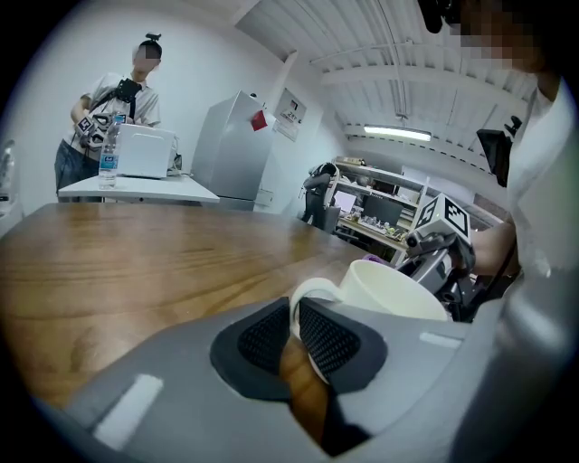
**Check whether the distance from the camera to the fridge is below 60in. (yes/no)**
Yes.

